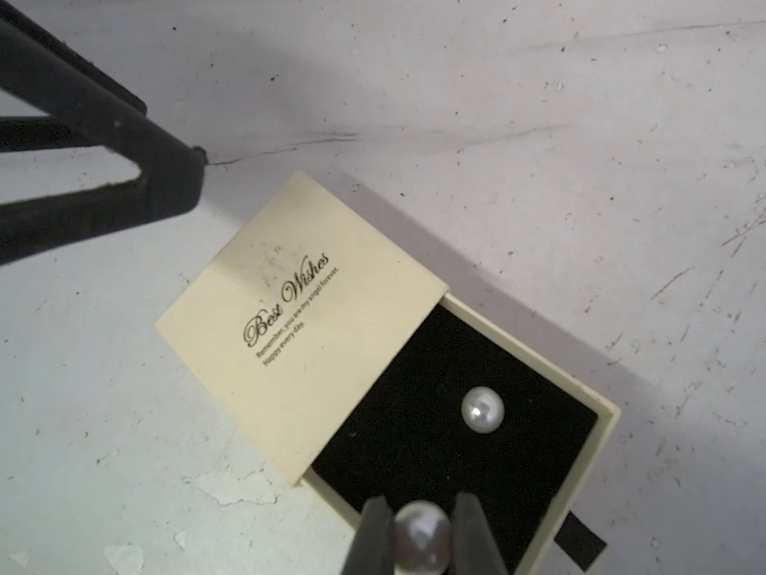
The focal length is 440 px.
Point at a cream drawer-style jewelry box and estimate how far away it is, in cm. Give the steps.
Position in the image: (331, 342)
Opposite edges: (210, 263), (559, 525)
Size in the image = √((559 − 210)² + (525 − 263)²) = 436 px
True size ≈ 15.0 cm
Distance from the camera = focal length × true size ÷ size in the image = 440 × 15.0 ÷ 436 = 15.1 cm
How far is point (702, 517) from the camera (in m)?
0.151
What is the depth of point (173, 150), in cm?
11.9
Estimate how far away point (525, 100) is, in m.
0.222
